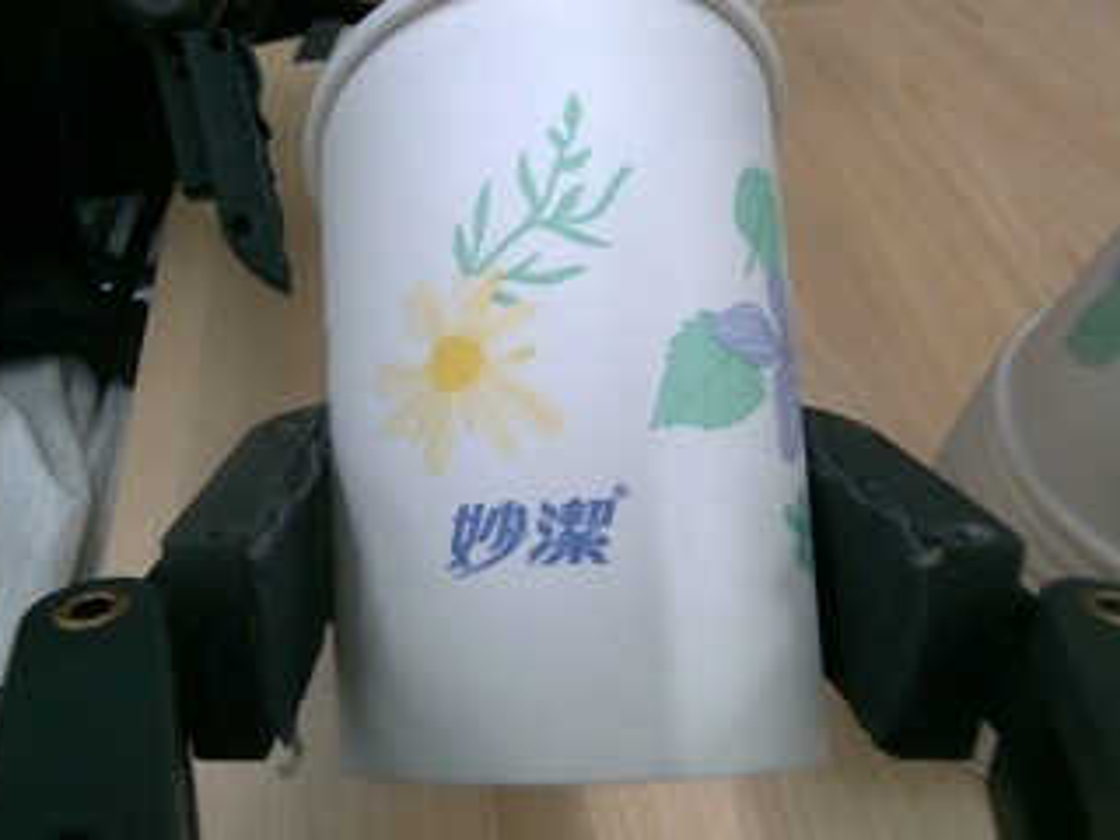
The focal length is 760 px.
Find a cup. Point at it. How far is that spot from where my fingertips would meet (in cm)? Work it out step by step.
Where the fingertips would meet: pixel (552, 463), depth ≈ 11.2 cm
Cup: pixel (565, 404), depth ≈ 7.7 cm
Ahead = object depth − fingertip depth = 7.7 − 11.2 = -3.5 cm
Right of the fingertips ≈ -0.1 cm
Down from the fingertips ≈ -0.8 cm
Total distance = √(ahead² + right² + down²) = √((-3.5)² + (-0.1)² + (-0.8)²) = 3.6 cm
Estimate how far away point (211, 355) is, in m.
0.30
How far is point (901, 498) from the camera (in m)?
0.08
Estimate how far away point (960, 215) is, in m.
0.29
